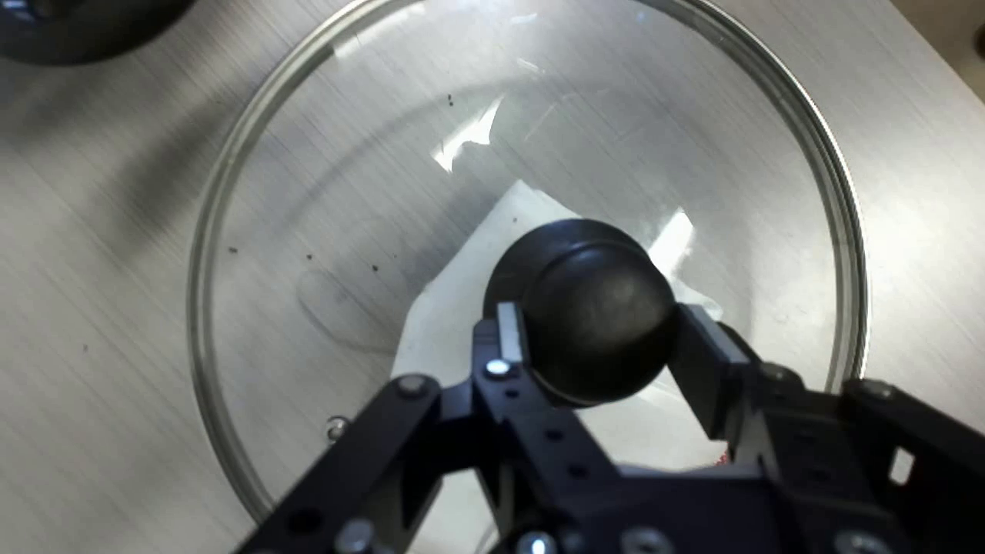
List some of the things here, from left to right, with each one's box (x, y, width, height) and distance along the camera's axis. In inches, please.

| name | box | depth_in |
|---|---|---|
| white paper napkin | [392, 182, 332, 372] | 10.2 |
| black round object | [483, 219, 194, 187] | 6.1 |

